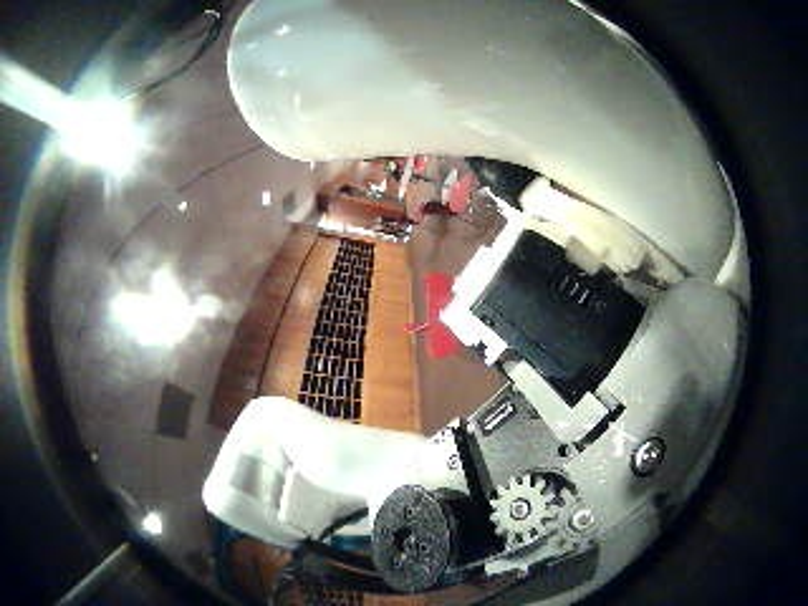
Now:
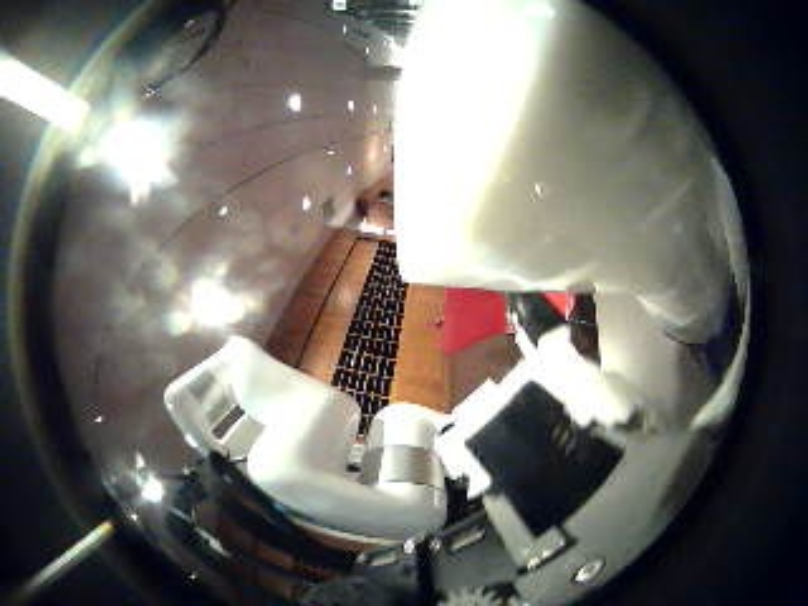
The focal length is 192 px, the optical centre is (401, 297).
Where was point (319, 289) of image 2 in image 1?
[279, 289]
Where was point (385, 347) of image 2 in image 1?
[352, 348]
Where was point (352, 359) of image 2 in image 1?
[319, 363]
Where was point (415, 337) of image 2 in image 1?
[382, 336]
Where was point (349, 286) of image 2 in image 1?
[311, 286]
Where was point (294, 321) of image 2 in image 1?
[254, 326]
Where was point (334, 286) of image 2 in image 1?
[295, 286]
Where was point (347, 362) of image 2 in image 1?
[314, 366]
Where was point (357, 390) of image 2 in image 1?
[327, 395]
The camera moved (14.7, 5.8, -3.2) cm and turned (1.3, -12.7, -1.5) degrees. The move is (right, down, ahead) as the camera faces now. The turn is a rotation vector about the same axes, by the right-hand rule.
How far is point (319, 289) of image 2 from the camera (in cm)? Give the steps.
Match in image 1: (279, 289)
Lens distortion: too large to triangulate
Estimated depth ≈ 390.8 cm
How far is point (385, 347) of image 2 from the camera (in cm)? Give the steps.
Match in image 1: (352, 348)
Lens distortion: small
Without the rotation = (352, 348) rotated by (-1.3, 12.7, 1.5) degrees = (394, 350)
Parallax in x = 394 - 385 = 9 px, too small to triangulate
Estimated depth ≈ 365.8 cm
